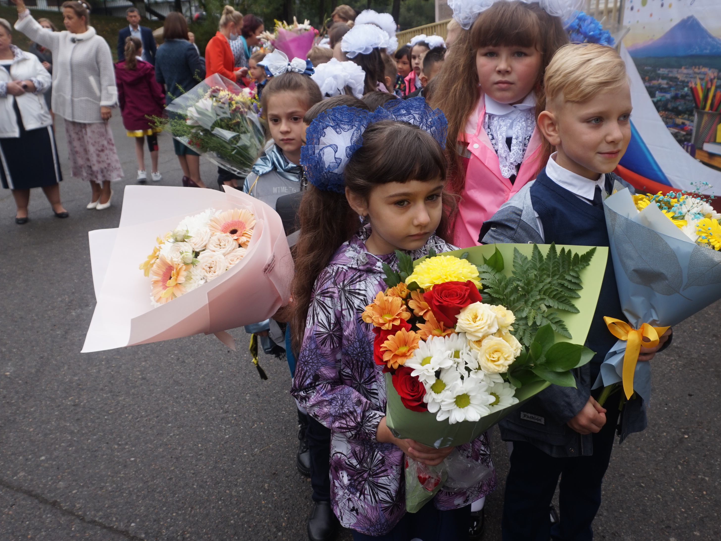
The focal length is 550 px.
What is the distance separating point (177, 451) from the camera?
2.88 metres

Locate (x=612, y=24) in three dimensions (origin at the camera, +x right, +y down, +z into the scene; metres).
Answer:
(1.61, -1.56, 3.42)

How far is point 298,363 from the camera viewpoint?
1634 millimetres

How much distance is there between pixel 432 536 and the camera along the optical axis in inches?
70.5

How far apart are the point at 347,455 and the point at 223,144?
182 cm

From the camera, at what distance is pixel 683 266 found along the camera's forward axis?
1.40 m

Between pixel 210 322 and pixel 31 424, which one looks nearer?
pixel 210 322

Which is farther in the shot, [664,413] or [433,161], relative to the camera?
[664,413]

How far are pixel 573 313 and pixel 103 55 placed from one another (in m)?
6.62

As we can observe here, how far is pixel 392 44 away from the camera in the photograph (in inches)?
161

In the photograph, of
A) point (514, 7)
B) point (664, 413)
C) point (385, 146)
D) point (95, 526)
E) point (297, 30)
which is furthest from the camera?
point (297, 30)

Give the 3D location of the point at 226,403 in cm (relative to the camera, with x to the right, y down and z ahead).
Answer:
(-78, 78, 327)

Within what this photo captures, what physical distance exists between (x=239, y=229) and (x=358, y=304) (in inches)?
19.2

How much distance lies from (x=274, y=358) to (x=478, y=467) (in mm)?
2279

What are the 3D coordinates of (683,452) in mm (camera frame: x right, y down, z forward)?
(1586, 895, 2619)

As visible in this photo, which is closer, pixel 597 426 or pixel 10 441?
pixel 597 426

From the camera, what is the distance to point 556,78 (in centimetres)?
162

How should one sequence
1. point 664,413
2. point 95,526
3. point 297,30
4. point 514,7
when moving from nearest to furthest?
point 514,7, point 95,526, point 664,413, point 297,30

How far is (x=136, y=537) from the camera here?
239 centimetres

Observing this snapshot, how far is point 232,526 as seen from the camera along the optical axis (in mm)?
2415

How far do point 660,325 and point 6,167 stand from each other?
6668 millimetres

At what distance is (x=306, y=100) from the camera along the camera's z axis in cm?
254

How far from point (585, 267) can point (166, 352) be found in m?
3.23
